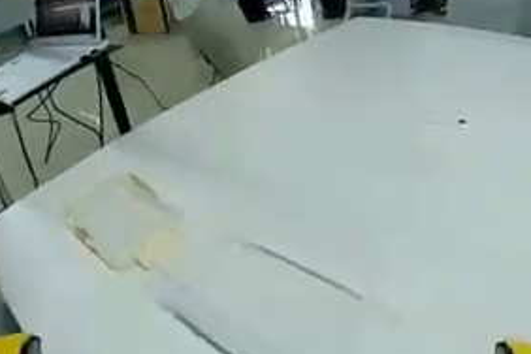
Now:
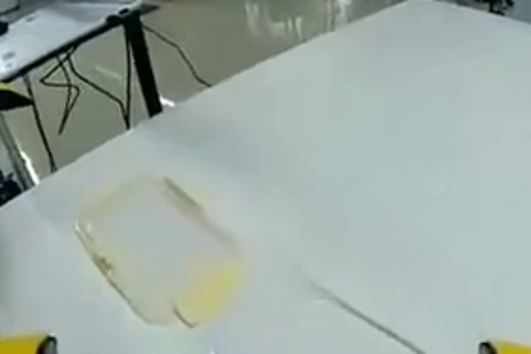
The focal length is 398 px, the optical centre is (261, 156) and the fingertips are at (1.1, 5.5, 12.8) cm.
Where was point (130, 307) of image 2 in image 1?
[102, 261]
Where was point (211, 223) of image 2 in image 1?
[162, 200]
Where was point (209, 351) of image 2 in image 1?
[160, 284]
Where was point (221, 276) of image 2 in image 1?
[171, 236]
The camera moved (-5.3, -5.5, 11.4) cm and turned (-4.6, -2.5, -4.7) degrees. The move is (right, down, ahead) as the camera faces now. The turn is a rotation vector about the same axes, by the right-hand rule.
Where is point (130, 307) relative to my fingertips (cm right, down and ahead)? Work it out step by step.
In image 1: (102, 261)
Lens distortion: noticeable, but triangulation still works here
Corrected for the turn = (102, 261) rotated by (4.6, 2.5, 4.7) degrees = (118, 214)
Disparity in y = 214 - 307 = -93 px
Pixels from centre = 214 - 156 = 58 px
Depth = (focal length * move down - pixels from centre * move ahead) / disparity = (398 * (-5.5) - 58 * 11.4) / (-93) = (-2189 - 661.2) / (-93) = -2850.2 / (-93) = 30.6 cm
Right of the camera ~ -11.1 cm
Down from the camera ~ 12.8 cm
From the fingertips = (right, down, depth) - fingertips = (-11.1, 12.8, 30.6) - (1.1, 5.5, 12.8) = (-12.2, 7.3, 17.8) cm
If I closed now, would that point be between the fingertips? no
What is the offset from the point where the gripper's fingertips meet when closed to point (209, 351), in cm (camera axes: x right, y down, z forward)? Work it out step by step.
In image 1: (160, 284)
Lens distortion: too large to triangulate
Depth ~ 26.3 cm
Right of the camera ~ -3.8 cm
Down from the camera ~ 14.2 cm
From the fingertips = (right, down, depth) - fingertips = (-3.8, 14.2, 26.3) - (1.1, 5.5, 12.8) = (-4.9, 8.7, 13.5) cm
If I closed now, would that point be between the fingertips? no
